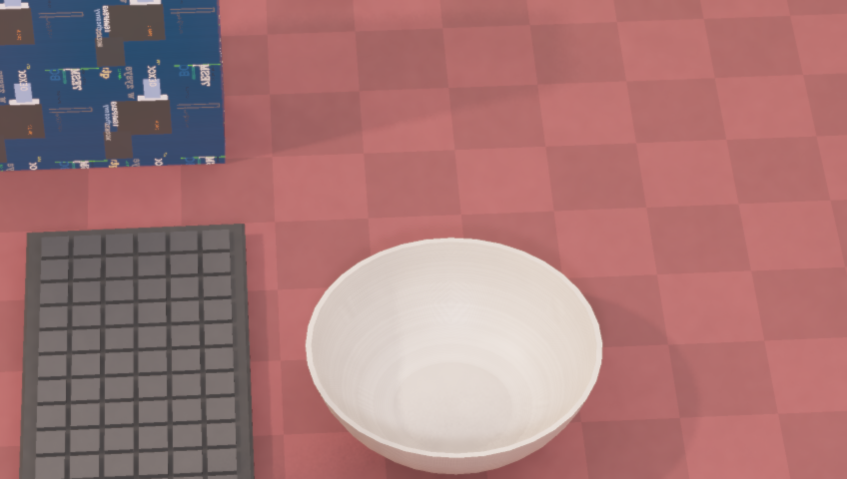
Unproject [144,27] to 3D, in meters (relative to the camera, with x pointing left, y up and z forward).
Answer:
(0.164, 0.125, 1.814)

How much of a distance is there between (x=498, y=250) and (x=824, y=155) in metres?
0.25

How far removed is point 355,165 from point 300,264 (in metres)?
0.09

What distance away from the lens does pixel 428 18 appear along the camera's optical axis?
6.540 feet

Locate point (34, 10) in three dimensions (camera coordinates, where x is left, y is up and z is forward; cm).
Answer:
(22.7, 13.4, 179.9)

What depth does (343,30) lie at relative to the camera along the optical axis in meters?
1.99

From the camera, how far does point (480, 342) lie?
5.855 ft

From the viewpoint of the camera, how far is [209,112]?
6.121ft

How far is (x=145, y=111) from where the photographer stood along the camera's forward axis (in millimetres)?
1862

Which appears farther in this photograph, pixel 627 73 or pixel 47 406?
pixel 627 73

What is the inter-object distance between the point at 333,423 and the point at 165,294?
0.429 feet

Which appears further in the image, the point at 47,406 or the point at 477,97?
the point at 477,97

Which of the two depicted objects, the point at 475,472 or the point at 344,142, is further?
the point at 344,142

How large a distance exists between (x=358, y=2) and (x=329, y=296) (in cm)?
32.0

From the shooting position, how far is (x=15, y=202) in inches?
73.77

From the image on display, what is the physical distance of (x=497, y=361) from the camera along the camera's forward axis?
5.834 ft

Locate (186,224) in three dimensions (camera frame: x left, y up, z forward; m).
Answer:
(0.143, 0.009, 1.862)

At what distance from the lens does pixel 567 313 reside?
1755mm

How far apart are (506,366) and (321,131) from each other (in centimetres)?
23.0

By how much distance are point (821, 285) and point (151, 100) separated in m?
0.42

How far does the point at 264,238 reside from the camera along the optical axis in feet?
6.08
